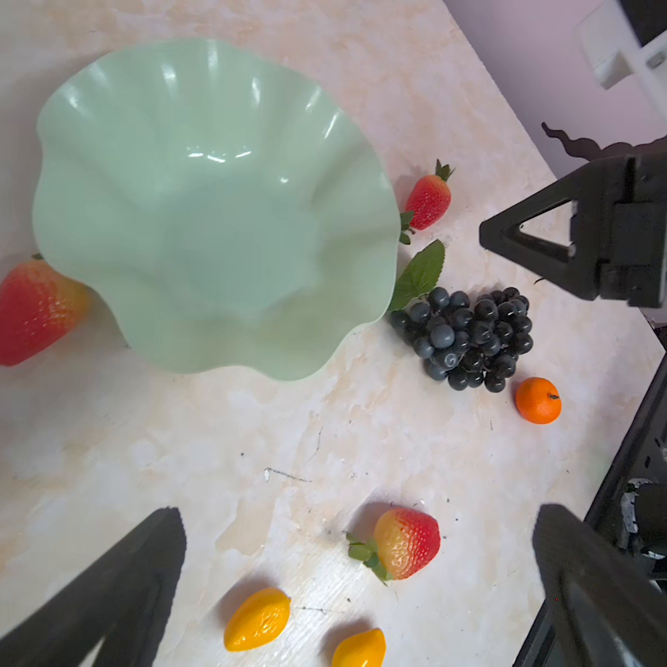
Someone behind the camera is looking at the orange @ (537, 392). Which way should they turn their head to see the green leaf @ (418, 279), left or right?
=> Left.
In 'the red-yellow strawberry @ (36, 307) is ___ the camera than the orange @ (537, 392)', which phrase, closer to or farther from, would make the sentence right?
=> Closer to.
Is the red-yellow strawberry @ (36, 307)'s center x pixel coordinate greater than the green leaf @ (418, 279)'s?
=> No.
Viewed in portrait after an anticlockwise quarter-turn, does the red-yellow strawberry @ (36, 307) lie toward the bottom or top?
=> Bottom.
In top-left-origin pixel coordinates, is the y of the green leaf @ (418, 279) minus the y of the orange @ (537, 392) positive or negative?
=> Negative.
